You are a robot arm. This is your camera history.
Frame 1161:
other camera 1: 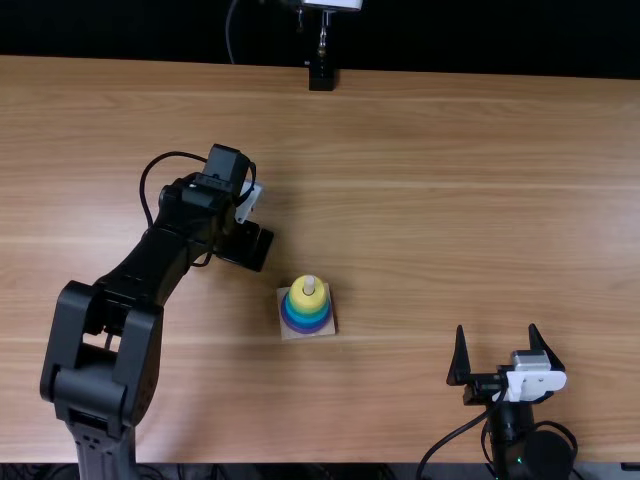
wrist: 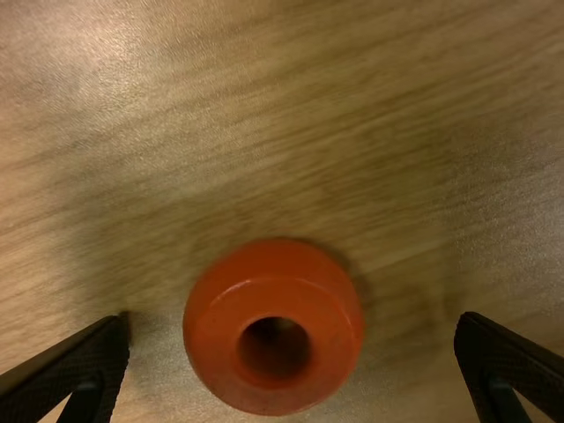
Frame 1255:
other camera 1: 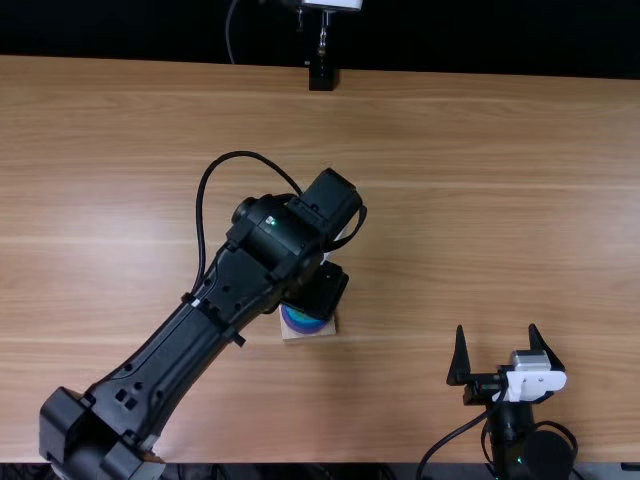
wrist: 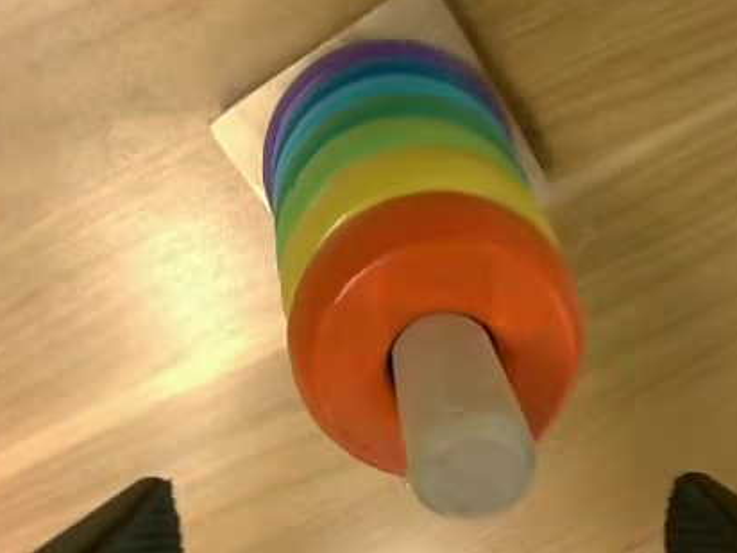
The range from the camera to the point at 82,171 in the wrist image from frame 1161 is 3.3 inches.
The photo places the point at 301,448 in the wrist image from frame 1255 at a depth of 11.3 inches.
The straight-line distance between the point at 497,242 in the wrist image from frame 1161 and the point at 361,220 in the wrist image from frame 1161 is 1.5 inches.
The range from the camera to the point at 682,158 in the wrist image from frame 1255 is 9.9 inches.
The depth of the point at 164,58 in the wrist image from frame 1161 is 3.1 inches.
